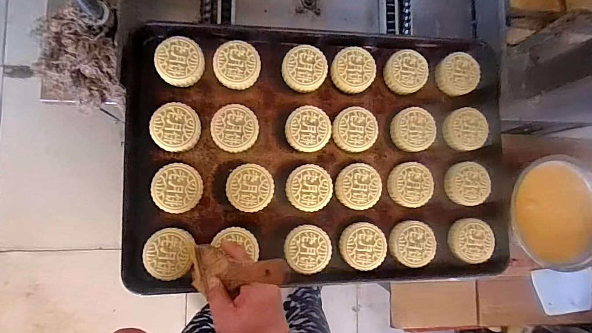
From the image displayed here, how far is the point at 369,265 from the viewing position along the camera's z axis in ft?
1.721

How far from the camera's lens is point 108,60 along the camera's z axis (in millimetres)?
522

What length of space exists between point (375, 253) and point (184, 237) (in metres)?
0.287

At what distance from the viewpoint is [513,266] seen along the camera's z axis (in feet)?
2.519

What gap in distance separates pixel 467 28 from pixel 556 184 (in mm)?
378

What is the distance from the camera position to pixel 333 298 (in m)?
1.221

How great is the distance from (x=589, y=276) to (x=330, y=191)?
0.699m

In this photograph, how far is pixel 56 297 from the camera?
111.5 cm

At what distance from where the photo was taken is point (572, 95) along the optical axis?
2.335 feet

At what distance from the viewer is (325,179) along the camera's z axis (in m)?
0.529

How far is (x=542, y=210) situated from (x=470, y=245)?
29.1 cm

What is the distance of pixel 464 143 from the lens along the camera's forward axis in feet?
1.867

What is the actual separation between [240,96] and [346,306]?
970 mm

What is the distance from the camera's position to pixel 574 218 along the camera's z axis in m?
0.727

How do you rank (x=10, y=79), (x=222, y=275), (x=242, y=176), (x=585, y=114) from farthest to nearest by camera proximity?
(x=10, y=79), (x=585, y=114), (x=242, y=176), (x=222, y=275)

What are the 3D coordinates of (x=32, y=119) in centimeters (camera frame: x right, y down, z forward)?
(-88.2, -15.9, 114.4)

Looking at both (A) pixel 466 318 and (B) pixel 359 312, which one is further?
(B) pixel 359 312

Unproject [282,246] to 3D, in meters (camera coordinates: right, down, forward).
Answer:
(-0.021, 0.124, 0.528)

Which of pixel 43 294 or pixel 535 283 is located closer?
pixel 535 283

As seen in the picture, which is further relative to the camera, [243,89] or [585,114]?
[585,114]

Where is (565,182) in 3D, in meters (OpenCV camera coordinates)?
(0.569, 0.033, 0.716)

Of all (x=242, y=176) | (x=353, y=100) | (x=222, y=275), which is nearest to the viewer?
(x=222, y=275)

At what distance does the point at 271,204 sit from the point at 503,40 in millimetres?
489
